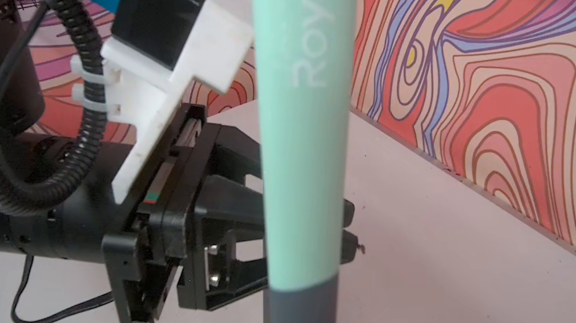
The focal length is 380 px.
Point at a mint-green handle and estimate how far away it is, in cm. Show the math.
Pixel: (292, 93)
Endpoints: (256, 43), (353, 43)
Span in the image = 353 - 256 = 97 px
Physical span: about 1.2 cm
Distance from the camera = focal length * physical span / span in the image = 380 * 1.2 / 97 = 4.7 cm
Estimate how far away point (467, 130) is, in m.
0.628
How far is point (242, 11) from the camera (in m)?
0.139
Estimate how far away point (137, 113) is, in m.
0.162
